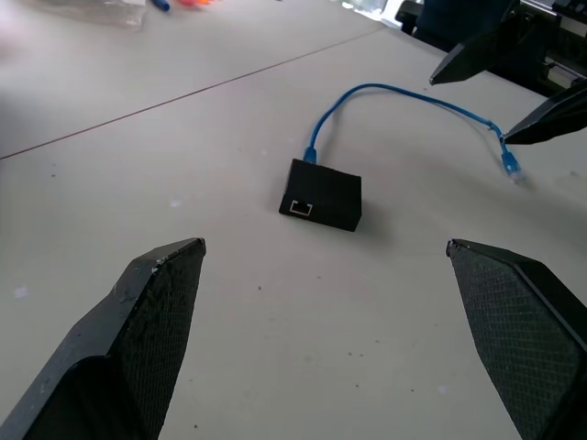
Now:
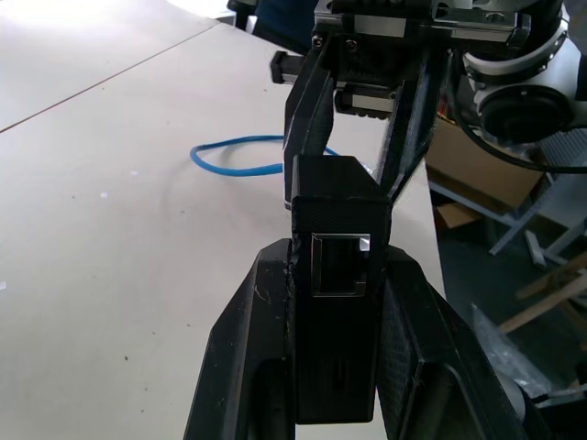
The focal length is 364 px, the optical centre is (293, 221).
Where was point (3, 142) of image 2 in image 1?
[191, 101]
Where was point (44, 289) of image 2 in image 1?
[200, 216]
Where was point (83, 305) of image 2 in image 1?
[228, 238]
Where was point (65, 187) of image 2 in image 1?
[231, 142]
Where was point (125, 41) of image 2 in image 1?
[298, 37]
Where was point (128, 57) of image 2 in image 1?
[299, 49]
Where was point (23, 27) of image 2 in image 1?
[221, 20]
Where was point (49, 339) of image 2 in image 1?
hidden
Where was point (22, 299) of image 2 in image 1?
[183, 220]
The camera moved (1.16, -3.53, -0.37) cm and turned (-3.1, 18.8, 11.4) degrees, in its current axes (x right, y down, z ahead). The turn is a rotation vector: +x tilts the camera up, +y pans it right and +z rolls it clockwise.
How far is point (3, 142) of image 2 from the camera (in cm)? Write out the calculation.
In image 1: (191, 101)
Lens distortion: too large to triangulate
Estimated depth: about 28.4 cm
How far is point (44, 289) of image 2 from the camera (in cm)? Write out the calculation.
In image 1: (200, 216)
Lens distortion: small
Corrected for the turn = (200, 216) rotated by (3.1, -18.8, -11.4) degrees = (55, 229)
Parallax in y = 229 - 289 = -60 px
Pixels from centre = 229 - 221 = 8 px
Depth = (focal length * move down - pixels from centre * move ahead) / parallax = (364 * (-3.53) - 8 * (-0.37)) / (-60) = (-1284.92 - (-2.96)) / (-60) = -1281.96 / (-60) = 21.4 cm
